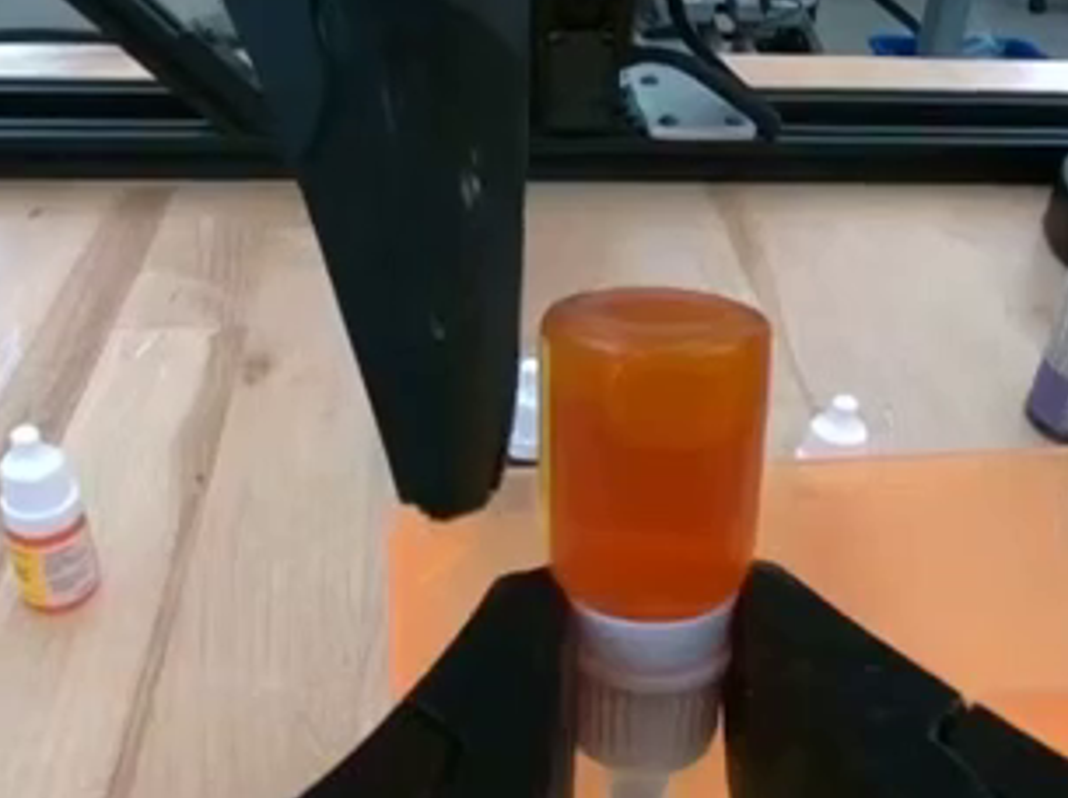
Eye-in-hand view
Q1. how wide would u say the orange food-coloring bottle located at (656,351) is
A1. approx. 1.8 cm

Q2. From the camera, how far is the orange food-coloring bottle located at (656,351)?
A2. approx. 8.7 cm

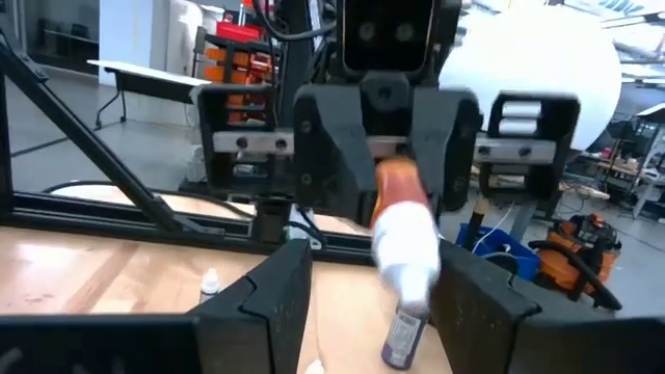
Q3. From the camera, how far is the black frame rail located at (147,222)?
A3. approx. 48.7 cm

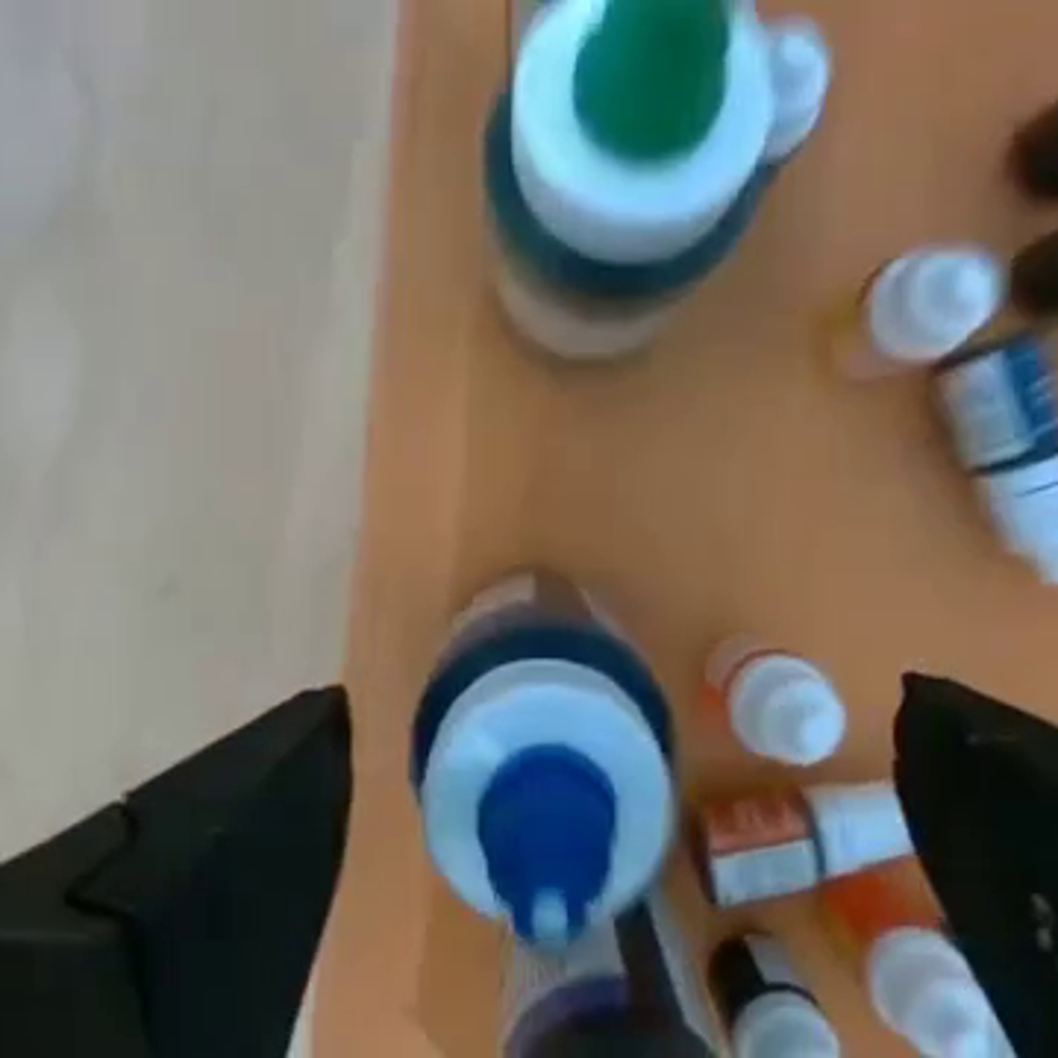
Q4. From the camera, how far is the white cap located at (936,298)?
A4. approx. 15.5 cm

